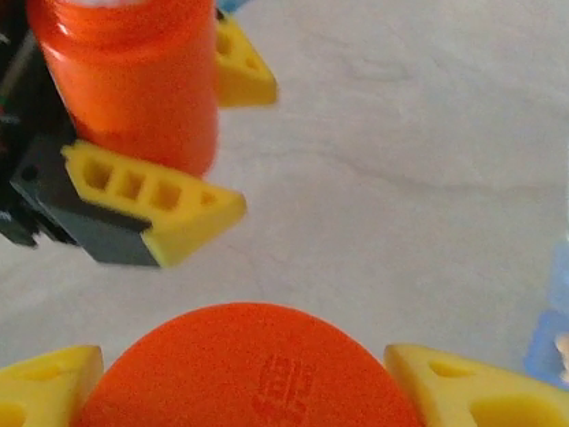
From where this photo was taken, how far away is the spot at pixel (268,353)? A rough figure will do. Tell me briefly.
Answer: 8 cm or so.
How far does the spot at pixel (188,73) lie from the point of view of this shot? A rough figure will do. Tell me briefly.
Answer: Around 15 cm.
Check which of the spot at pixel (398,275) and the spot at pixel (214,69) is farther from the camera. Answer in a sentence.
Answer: The spot at pixel (398,275) is farther.
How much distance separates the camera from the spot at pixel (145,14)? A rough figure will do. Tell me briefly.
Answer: Approximately 13 cm.
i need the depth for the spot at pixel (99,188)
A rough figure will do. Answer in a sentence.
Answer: It's 17 cm away.
